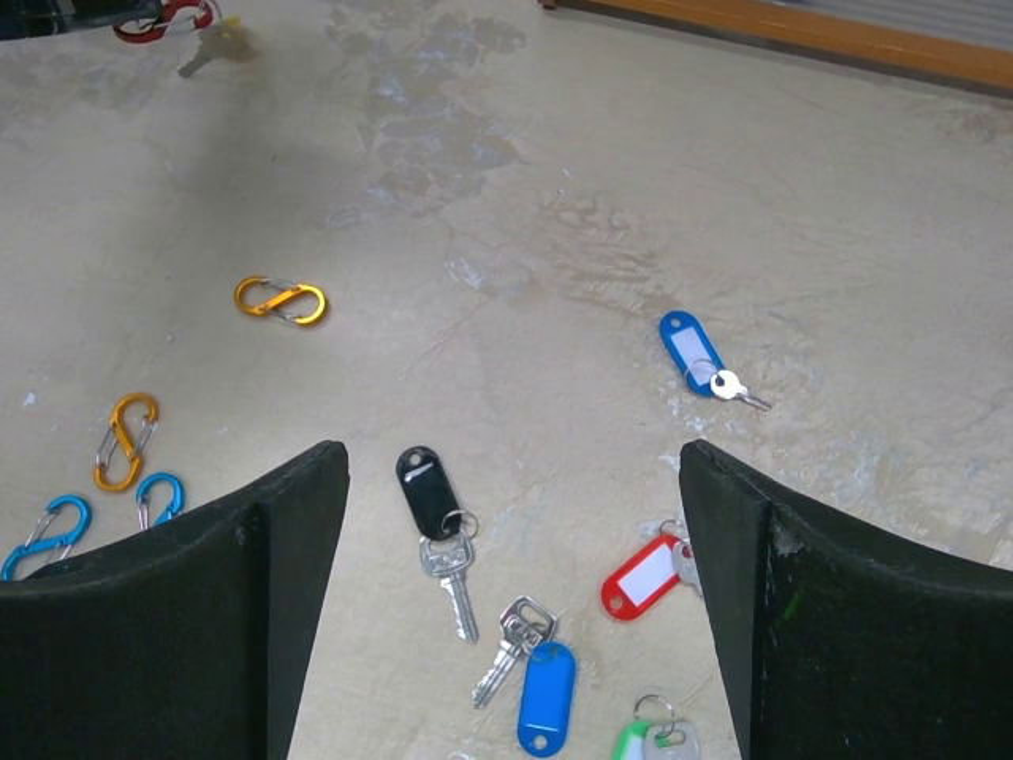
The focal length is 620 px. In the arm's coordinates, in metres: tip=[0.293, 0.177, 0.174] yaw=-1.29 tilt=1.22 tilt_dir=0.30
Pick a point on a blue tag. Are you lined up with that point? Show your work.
Blue tag: pixel (550, 680)
Spot straight below the gripper: (531, 526)
Offset right in the picture ≈ 0.008 m
Offset up in the picture ≈ -0.069 m
Picture right, in the arm's axes = (cos(yaw), sin(yaw)) = (cos(-1.29), sin(-1.29)) = (0.277, -0.961)
Picture up, in the arm's axes = (-sin(yaw), cos(yaw)) = (0.961, 0.277)
Move = offset right × picture right + offset up × picture up = 0.008 × (0.277, -0.961) + (-0.069) × (0.961, 0.277) = (-0.064, -0.027) m
Target = tip + move = (0.293, 0.177) + (-0.064, -0.027) = (0.229, 0.150) m
Distance to move = √((-0.064)² + (-0.027)²) = 0.069 m
Lined up (within 0.02 m)? 0.069 ≥ 0.02, so no
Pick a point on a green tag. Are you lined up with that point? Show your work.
Green tag: pixel (635, 735)
Spot straight below the gripper: (531, 526)
Offset right in the picture ≈ 0.046 m
Offset up in the picture ≈ -0.091 m
Picture right, in the arm's axes = (cos(yaw), sin(yaw)) = (cos(-1.29), sin(-1.29)) = (0.277, -0.961)
Picture up, in the arm's axes = (-sin(yaw), cos(yaw)) = (0.961, 0.277)
Move = offset right × picture right + offset up × picture up = 0.046 × (0.277, -0.961) + (-0.091) × (0.961, 0.277) = (-0.075, -0.069) m
Target = tip + move = (0.293, 0.177) + (-0.075, -0.069) = (0.218, 0.108) m
Distance to move = √((-0.075)² + (-0.069)²) = 0.102 m
Lined up (within 0.02 m)? 0.102 ≥ 0.02, so no
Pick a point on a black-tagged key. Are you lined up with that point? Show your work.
Black-tagged key: pixel (428, 490)
Spot straight below the gripper: (531, 526)
Offset right in the picture ≈ -0.050 m
Offset up in the picture ≈ 0.018 m
Picture right, in the arm's axes = (cos(yaw), sin(yaw)) = (cos(-1.29), sin(-1.29)) = (0.277, -0.961)
Picture up, in the arm's axes = (-sin(yaw), cos(yaw)) = (0.961, 0.277)
Move = offset right × picture right + offset up × picture up = -0.050 × (0.277, -0.961) + 0.018 × (0.961, 0.277) = (0.003, 0.053) m
Target = tip + move = (0.293, 0.177) + (0.003, 0.053) = (0.296, 0.230) m
Distance to move = √(0.003² + 0.053²) = 0.053 m
Lined up (within 0.02 m)? 0.053 ≥ 0.02, so no
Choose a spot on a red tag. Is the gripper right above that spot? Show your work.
Red tag: pixel (644, 578)
Spot straight below the gripper: (531, 526)
Offset right in the picture ≈ 0.053 m
Offset up in the picture ≈ -0.025 m
Picture right, in the arm's axes = (cos(yaw), sin(yaw)) = (cos(-1.29), sin(-1.29)) = (0.277, -0.961)
Picture up, in the arm's axes = (-sin(yaw), cos(yaw)) = (0.961, 0.277)
Move = offset right × picture right + offset up × picture up = 0.053 × (0.277, -0.961) + (-0.025) × (0.961, 0.277) = (-0.009, -0.058) m
Target = tip + move = (0.293, 0.177) + (-0.009, -0.058) = (0.284, 0.119) m
Distance to move = √((-0.009)² + (-0.058)²) = 0.059 m
Lined up (within 0.02 m)? 0.059 ≥ 0.02, so no
